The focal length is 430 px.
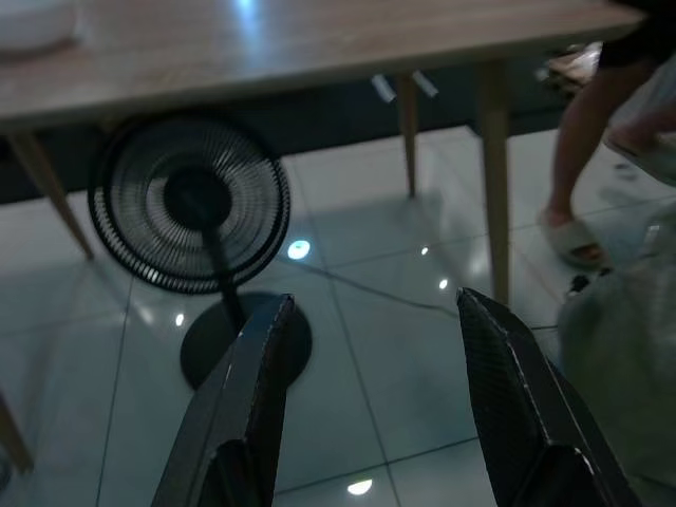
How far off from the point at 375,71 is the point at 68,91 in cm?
36.1

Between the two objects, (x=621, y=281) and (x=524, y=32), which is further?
(x=621, y=281)

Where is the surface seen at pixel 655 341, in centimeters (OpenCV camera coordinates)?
(46.9, 13.9, 66.4)

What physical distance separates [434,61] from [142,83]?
13.69 inches

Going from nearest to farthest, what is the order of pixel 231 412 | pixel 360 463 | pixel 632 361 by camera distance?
pixel 231 412 < pixel 632 361 < pixel 360 463

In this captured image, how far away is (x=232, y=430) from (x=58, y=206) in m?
1.357

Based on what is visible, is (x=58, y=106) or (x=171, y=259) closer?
(x=58, y=106)

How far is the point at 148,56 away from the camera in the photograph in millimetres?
579

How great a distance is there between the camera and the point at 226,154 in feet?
2.548

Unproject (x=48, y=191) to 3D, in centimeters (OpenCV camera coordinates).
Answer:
(-77.0, -15.0, 114.3)

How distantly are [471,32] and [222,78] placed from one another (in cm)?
32.1

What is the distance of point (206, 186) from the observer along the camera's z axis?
78.8 cm

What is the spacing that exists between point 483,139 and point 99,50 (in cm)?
60.6

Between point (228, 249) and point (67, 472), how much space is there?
0.589 meters

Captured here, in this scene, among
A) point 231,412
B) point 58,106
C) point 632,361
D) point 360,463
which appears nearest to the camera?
point 231,412

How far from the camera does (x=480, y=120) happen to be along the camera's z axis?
2.475 ft

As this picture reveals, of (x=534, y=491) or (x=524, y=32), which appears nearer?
(x=534, y=491)

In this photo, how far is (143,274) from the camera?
0.787m

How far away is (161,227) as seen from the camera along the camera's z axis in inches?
30.88

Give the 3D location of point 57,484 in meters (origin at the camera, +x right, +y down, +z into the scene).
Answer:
(-0.582, 0.478, 0.893)

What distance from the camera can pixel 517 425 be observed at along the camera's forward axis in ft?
0.246

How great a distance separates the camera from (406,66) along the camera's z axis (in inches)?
20.47

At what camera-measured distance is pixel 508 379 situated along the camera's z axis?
0.261 feet
